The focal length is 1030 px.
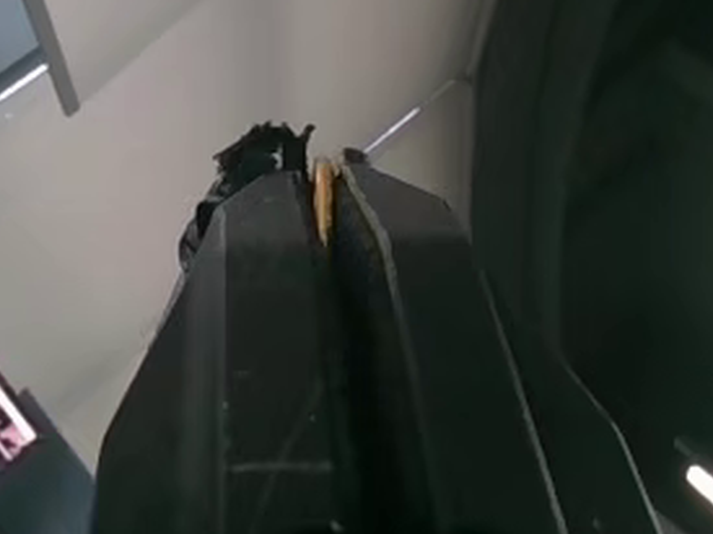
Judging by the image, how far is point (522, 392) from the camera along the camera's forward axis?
68mm

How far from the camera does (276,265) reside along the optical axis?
0.250ft

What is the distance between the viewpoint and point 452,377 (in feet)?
0.22

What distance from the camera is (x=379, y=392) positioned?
70mm
